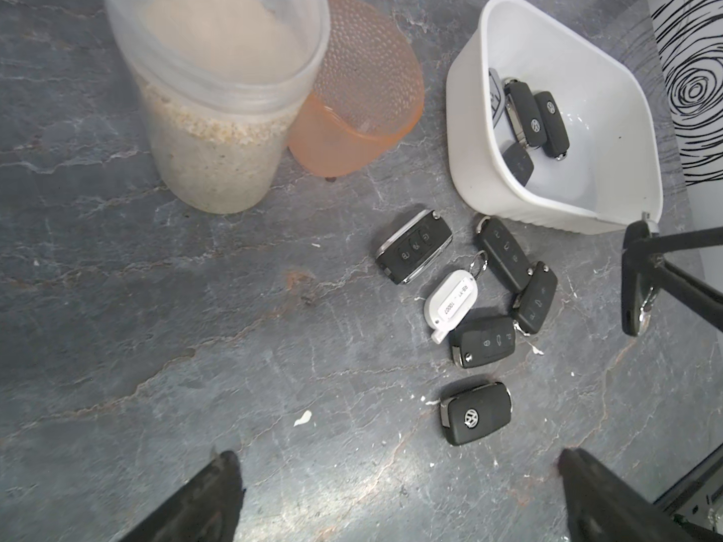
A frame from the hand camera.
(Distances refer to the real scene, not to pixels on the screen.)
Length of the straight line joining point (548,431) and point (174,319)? 31.3 centimeters.
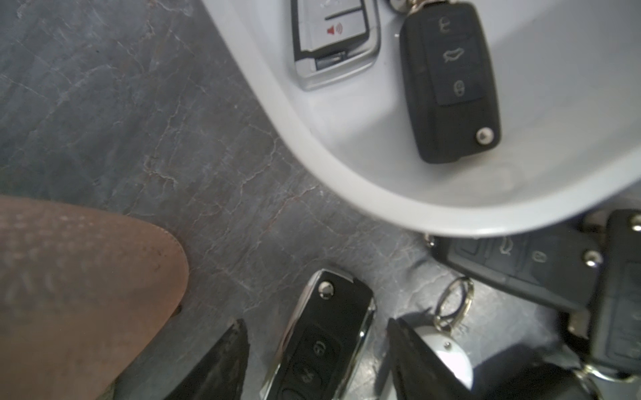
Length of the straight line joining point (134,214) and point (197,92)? 7.0 centimeters.
